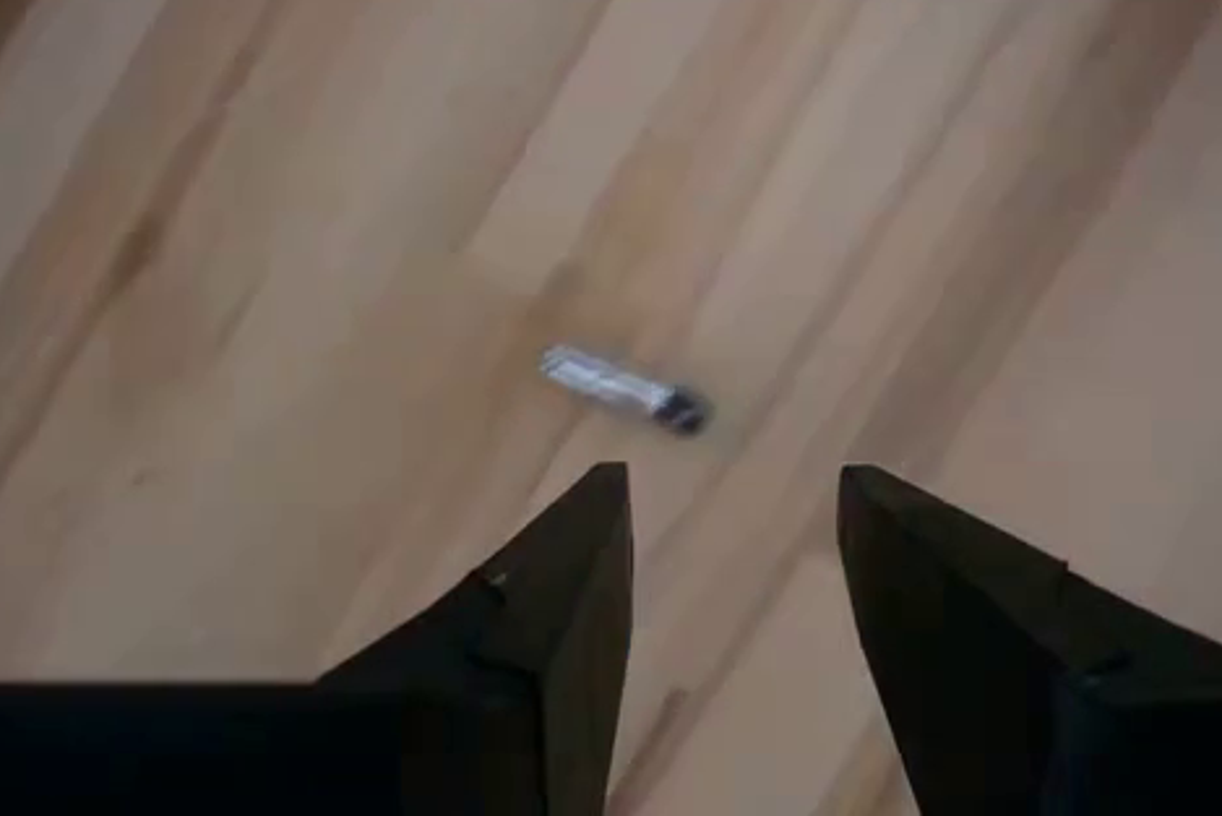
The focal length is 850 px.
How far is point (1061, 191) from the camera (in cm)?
23.1
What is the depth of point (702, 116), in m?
0.22
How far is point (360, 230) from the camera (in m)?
0.21
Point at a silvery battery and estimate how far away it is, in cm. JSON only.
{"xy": [624, 387], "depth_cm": 21.8}
